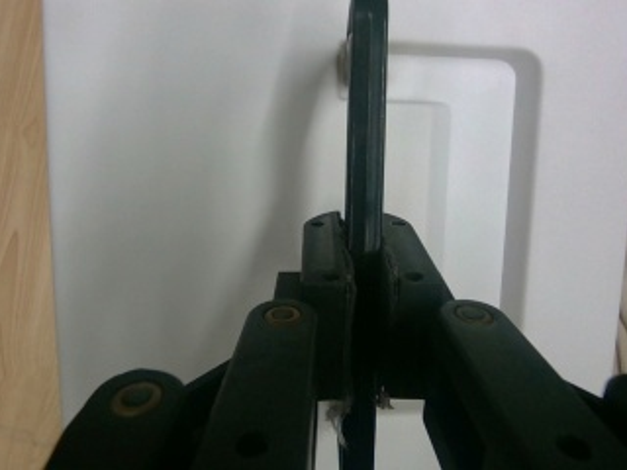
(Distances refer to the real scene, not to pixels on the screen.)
how far away is point [541, 329] from point [477, 347] 15.6 cm.
Depth to point [298, 347], please. 6.7 cm.
From where this photo was taken, how far away is point [541, 329]? 19.7 cm.
How far is point [477, 347] from me, looking through this camera? 6.6 cm.
Please estimate how far point [437, 198] lies from point [18, 349]. 32.8 cm.
How much is the distance from point [482, 224] to point [298, 347]? 15.0 cm.
